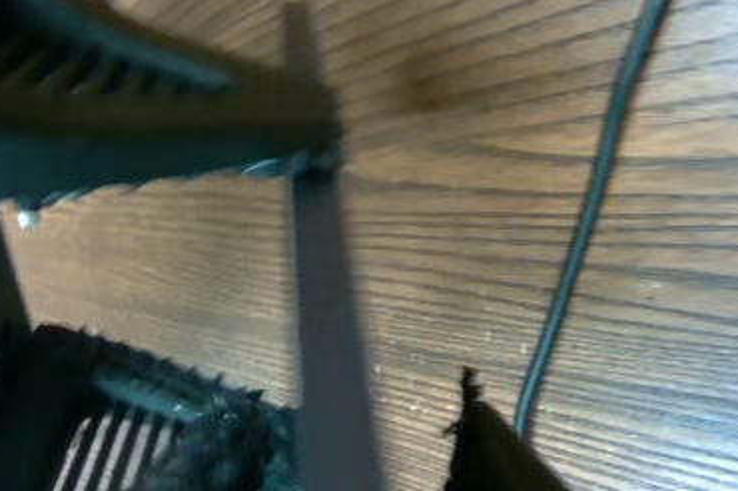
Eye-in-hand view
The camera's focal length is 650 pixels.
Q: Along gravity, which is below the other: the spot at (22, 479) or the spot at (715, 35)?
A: the spot at (715, 35)
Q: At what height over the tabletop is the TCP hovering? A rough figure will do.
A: around 0.12 meters
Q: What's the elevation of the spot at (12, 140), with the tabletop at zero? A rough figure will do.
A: around 0.15 meters
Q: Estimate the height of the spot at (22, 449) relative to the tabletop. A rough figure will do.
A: around 0.13 meters
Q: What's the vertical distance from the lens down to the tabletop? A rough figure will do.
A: around 0.18 meters
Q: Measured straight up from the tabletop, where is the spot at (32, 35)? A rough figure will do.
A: around 0.13 meters
